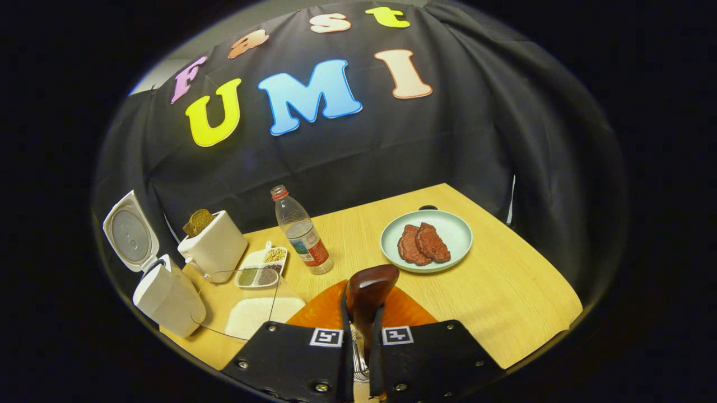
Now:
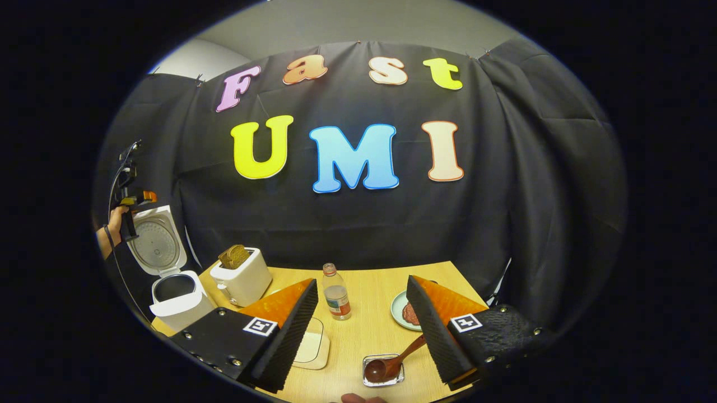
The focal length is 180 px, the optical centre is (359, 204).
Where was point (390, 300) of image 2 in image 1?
[378, 234]
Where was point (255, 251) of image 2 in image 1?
[221, 213]
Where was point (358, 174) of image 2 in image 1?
[316, 107]
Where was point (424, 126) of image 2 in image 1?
[377, 55]
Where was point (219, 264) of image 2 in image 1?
[186, 237]
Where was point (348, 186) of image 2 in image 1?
[307, 120]
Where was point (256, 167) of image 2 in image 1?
[212, 132]
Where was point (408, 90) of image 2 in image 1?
[354, 33]
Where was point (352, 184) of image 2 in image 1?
[311, 118]
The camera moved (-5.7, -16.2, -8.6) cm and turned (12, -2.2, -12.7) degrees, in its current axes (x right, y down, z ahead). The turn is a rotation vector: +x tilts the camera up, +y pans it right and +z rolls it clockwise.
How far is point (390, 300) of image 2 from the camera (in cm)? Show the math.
Same point in image 1: (378, 234)
Lens distortion: too large to triangulate
Depth by eye ~ 49.4 cm
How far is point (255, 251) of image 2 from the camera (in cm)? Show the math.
Same point in image 1: (221, 213)
Lens distortion: too large to triangulate
Depth by eye ~ 54.9 cm
